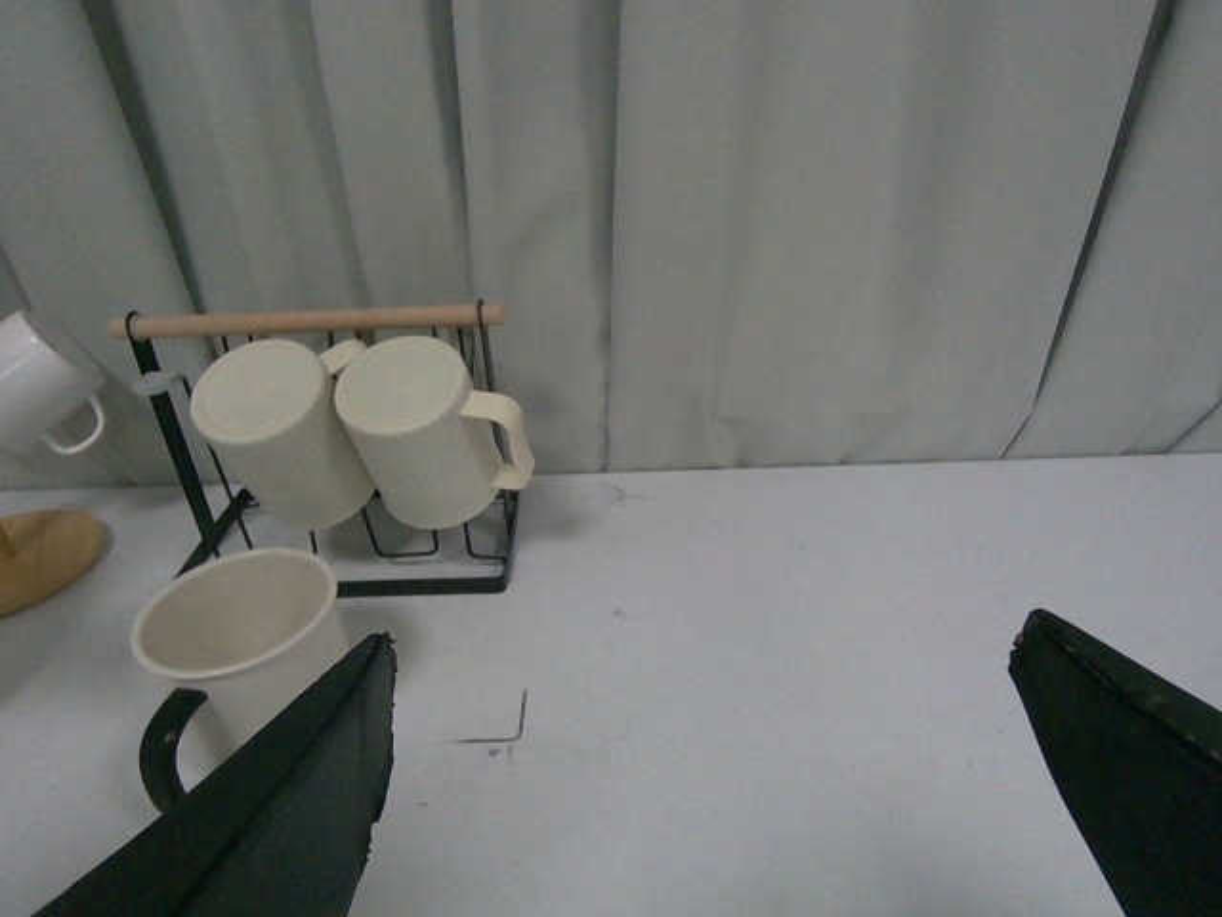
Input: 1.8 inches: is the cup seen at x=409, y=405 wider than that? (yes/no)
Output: Yes
